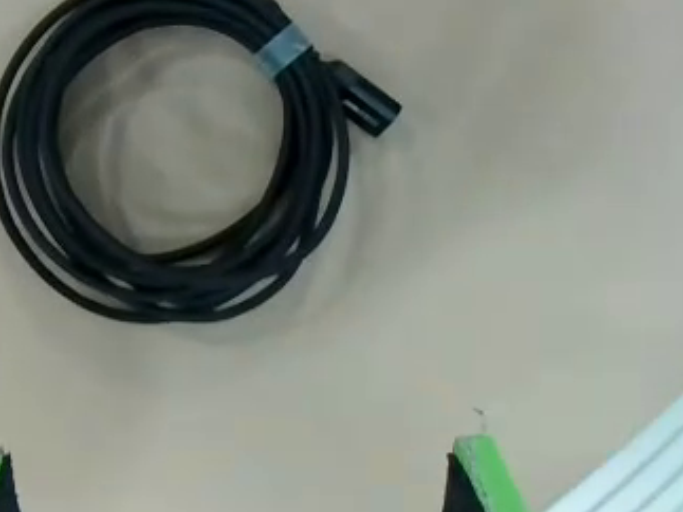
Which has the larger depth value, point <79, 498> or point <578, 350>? point <578, 350>
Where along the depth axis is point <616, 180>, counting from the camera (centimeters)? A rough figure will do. about 33 cm
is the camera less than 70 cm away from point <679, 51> yes
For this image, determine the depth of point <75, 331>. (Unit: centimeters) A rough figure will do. about 28 cm
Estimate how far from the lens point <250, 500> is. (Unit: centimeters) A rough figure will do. about 30 cm
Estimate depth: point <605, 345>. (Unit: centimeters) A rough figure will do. about 34 cm
